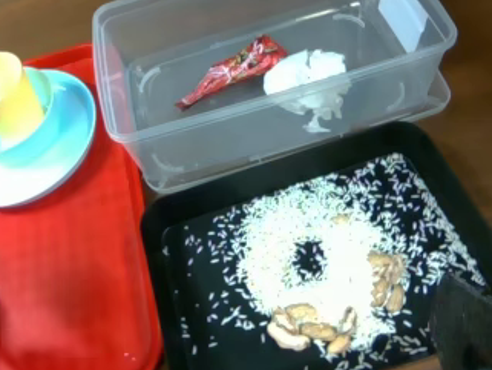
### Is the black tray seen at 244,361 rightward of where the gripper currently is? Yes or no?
Yes.

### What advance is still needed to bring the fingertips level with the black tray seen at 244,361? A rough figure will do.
0.21 metres ahead.

